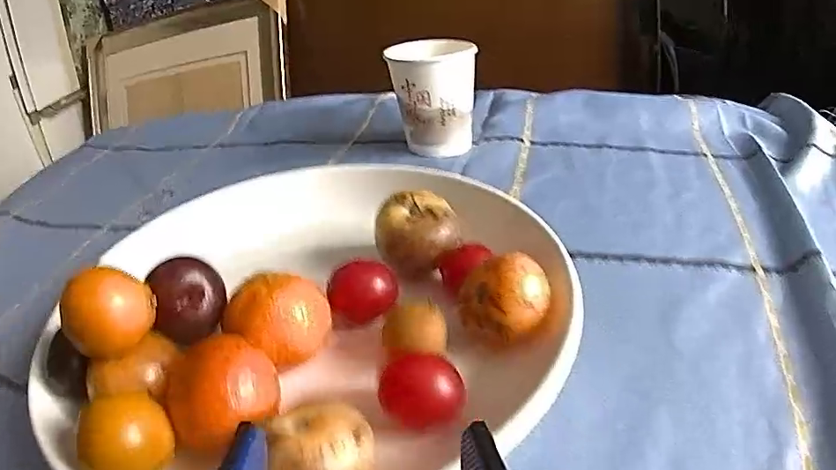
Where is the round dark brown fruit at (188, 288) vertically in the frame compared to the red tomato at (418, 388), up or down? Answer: Up.
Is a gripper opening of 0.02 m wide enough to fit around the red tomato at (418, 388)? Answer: No.
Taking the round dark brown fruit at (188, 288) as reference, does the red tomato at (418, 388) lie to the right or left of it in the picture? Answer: Right.
